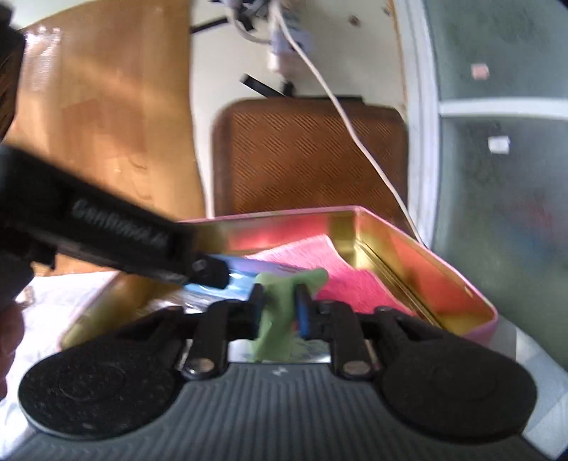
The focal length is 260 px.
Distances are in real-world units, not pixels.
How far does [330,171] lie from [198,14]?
0.38m

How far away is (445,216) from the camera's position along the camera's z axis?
1.358ft

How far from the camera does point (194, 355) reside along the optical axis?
6.0 centimetres

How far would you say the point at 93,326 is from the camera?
0.517 ft

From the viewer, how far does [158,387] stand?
4.6 cm

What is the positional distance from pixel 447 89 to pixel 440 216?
237 millimetres

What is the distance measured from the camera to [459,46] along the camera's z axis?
10.82 inches

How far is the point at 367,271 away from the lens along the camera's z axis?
30.5cm

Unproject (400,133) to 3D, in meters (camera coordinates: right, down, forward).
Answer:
(0.243, -0.184, 0.452)

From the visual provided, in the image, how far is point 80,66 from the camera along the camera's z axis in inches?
12.53

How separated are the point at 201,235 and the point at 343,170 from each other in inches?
10.48

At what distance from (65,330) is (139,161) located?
352 millimetres

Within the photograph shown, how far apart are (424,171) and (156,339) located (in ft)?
1.67

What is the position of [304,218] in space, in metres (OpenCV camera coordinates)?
(0.043, -0.013, 0.409)

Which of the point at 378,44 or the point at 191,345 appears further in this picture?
the point at 378,44

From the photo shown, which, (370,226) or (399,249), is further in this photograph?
(370,226)

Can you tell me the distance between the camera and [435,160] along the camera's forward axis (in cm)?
40.5

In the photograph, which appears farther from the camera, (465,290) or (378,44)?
(378,44)

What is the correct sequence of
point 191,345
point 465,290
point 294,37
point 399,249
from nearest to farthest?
point 191,345
point 465,290
point 399,249
point 294,37

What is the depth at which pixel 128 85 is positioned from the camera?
360mm

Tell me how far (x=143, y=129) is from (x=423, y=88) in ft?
1.68

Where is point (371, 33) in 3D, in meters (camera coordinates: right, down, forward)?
(0.191, -0.389, 0.399)

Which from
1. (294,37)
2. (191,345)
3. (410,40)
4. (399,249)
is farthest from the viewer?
(410,40)
